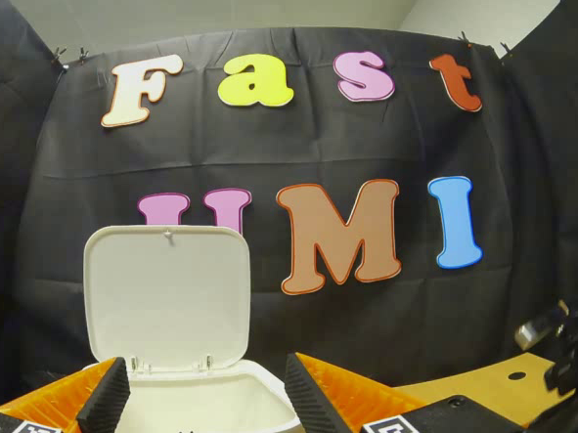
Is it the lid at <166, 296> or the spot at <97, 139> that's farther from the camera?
spot at <97, 139>
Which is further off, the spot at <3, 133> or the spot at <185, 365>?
spot at <3, 133>
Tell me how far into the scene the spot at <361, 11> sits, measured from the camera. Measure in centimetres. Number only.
169.0
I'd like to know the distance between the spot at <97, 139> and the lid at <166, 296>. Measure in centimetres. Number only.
74.2
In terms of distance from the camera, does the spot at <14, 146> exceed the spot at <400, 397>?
Yes
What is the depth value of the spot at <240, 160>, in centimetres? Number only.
77.9
